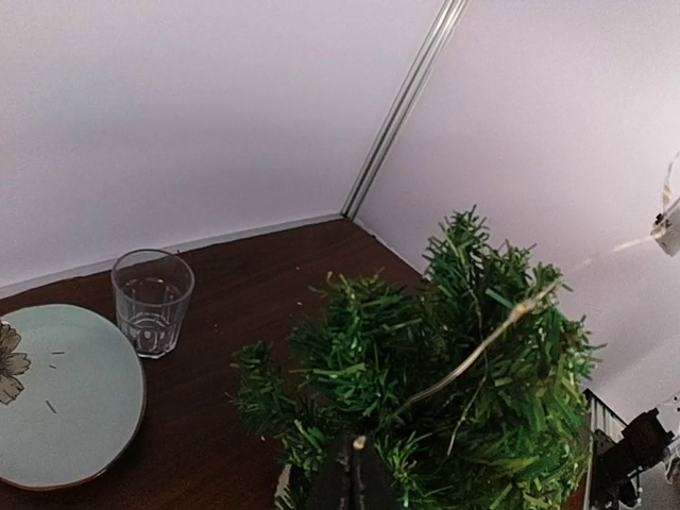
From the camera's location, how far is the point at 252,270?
52.8 centimetres

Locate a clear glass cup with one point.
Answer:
(152, 301)

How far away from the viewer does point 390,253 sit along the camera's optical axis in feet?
2.51

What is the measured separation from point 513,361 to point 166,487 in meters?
0.29

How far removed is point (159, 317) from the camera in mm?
299

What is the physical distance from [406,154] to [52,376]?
760 mm

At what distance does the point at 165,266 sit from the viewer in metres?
0.34

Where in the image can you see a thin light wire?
[478,351]

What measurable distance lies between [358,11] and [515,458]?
620 mm

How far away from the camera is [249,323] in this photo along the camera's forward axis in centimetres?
43.6

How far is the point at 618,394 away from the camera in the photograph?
1.960 feet

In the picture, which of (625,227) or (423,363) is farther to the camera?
(625,227)

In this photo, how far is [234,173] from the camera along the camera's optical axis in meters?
0.53

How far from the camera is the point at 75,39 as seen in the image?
22.8cm

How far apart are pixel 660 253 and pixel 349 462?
29.11 inches

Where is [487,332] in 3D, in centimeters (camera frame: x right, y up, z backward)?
(6.0, -2.9, -14.8)

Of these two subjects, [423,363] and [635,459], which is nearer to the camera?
[423,363]

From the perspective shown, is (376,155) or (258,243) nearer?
(258,243)

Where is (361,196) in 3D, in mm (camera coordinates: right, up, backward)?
(29, 168, -849)

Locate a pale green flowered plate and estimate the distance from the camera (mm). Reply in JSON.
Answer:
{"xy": [64, 393], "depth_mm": 241}
